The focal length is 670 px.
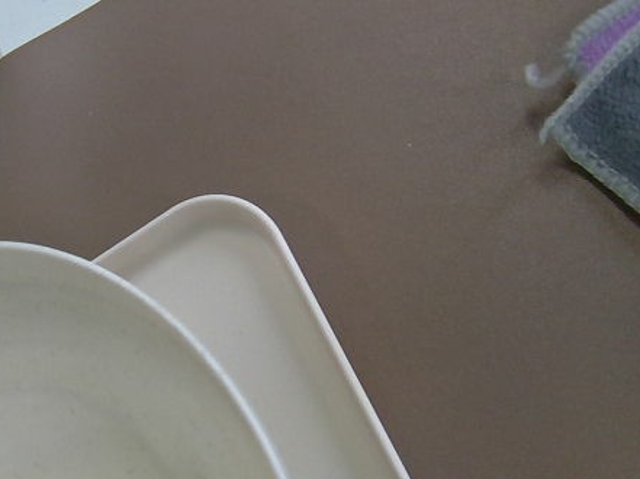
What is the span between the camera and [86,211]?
287 mm

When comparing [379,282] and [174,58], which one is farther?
[174,58]

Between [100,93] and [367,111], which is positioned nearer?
[367,111]

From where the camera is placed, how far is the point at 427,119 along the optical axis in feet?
0.824

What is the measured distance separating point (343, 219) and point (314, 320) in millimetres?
39

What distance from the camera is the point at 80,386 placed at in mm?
212

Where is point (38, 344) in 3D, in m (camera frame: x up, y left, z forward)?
(-0.034, 0.091, 0.209)

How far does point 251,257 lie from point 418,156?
7.2 centimetres

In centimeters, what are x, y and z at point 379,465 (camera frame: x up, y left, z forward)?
(-7.5, -2.0, 22.1)

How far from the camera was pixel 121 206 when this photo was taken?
0.282m

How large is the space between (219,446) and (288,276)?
7.1 centimetres

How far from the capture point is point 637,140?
0.719 feet

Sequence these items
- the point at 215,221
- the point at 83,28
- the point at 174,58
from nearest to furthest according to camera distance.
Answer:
the point at 215,221 → the point at 174,58 → the point at 83,28

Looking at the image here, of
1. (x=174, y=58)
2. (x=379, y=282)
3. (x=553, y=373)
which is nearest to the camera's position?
(x=553, y=373)

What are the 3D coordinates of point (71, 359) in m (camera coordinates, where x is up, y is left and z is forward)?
(-0.039, 0.080, 0.210)

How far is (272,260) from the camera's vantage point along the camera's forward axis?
0.251 meters

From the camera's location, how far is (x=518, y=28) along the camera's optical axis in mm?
249

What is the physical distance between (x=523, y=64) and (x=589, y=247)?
2.72 inches

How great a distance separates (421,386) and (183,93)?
0.157 meters

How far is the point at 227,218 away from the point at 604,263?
0.436 feet

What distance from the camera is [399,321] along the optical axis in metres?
0.235

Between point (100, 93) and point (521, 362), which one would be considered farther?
point (100, 93)

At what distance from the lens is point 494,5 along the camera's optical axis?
25.4 cm
